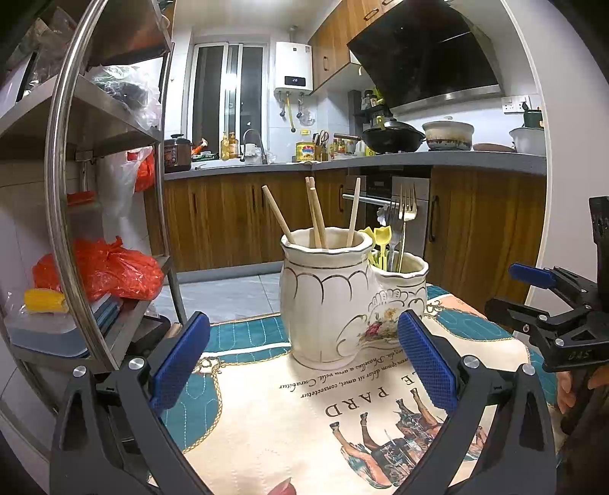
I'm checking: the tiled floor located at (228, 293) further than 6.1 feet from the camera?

no

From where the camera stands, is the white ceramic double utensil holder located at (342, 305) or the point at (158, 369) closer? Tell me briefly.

Should be the point at (158, 369).

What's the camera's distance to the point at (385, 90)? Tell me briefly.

It's 4.1 feet away.

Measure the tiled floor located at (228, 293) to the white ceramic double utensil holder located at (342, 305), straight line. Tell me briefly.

Close to 4.5 feet.

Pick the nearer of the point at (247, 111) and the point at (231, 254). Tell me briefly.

I'd say the point at (231, 254).

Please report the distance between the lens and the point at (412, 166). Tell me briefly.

Its depth is about 2.4 feet.

